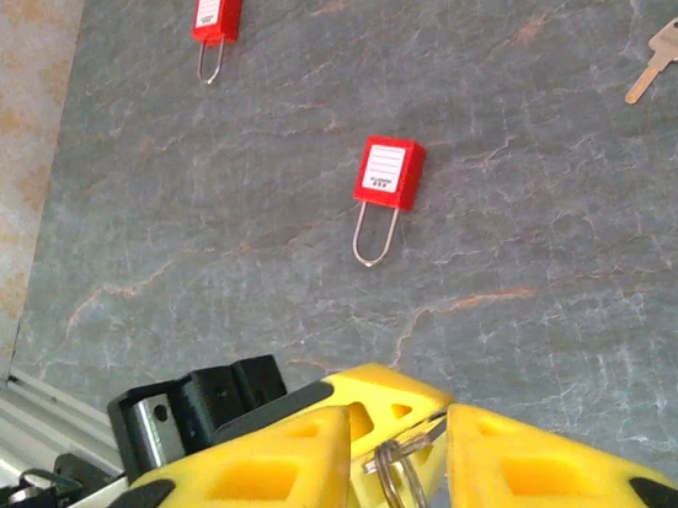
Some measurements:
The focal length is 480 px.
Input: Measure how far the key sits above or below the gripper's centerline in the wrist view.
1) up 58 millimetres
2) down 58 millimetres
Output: 1
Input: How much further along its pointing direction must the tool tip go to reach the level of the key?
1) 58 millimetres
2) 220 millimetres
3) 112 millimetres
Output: 2
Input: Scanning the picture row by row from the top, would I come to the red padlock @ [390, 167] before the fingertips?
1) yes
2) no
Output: 1
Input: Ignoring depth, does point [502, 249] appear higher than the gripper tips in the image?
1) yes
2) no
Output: 1
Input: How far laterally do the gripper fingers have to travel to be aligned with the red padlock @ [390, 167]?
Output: left 5 millimetres
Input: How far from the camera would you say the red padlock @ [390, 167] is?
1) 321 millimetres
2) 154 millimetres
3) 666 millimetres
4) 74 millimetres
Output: 1
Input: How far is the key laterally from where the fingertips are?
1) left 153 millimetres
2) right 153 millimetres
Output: 2
